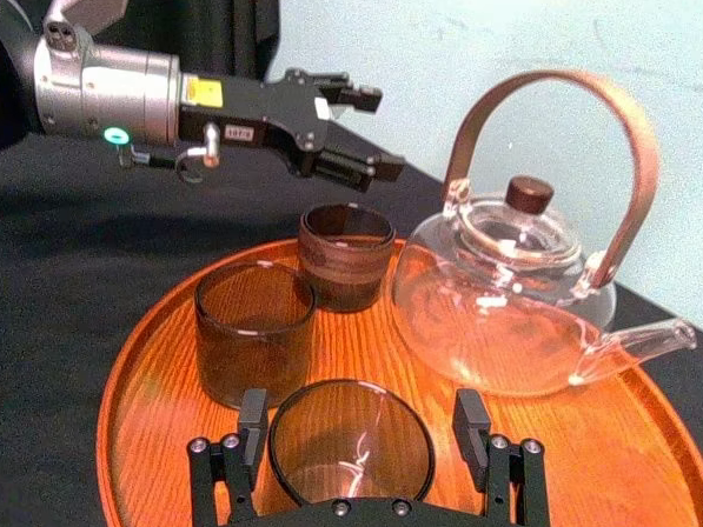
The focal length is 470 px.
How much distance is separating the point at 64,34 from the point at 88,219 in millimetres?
212

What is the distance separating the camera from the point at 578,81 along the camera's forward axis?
9.34 inches

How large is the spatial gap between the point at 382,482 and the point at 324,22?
75.8cm

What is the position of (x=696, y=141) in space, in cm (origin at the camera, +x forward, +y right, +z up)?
(38.1, 28.3, 10.0)

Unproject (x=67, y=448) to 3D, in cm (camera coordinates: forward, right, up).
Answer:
(22.7, -14.2, -9.3)

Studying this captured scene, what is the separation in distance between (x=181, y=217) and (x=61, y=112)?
0.187m

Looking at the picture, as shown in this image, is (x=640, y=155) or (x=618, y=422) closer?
(x=640, y=155)

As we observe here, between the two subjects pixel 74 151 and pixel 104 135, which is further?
pixel 74 151

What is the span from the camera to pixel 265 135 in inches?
12.06

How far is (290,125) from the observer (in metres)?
0.302

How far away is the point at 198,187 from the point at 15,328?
254 mm

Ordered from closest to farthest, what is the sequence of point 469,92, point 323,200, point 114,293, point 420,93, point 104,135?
point 104,135
point 114,293
point 323,200
point 469,92
point 420,93

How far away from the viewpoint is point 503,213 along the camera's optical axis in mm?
287

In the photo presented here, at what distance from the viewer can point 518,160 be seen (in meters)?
0.522

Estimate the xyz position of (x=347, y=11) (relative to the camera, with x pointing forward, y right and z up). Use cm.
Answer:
(71.8, -0.6, 39.4)

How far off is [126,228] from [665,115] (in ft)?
1.576

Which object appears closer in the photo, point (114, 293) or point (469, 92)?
point (114, 293)

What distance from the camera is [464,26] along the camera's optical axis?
546 millimetres

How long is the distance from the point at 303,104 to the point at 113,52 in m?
0.119

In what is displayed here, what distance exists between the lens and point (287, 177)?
22.31 inches

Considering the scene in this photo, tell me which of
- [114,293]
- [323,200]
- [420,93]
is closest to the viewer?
[114,293]

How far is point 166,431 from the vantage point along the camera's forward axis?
23.8 cm

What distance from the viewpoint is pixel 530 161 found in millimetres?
510
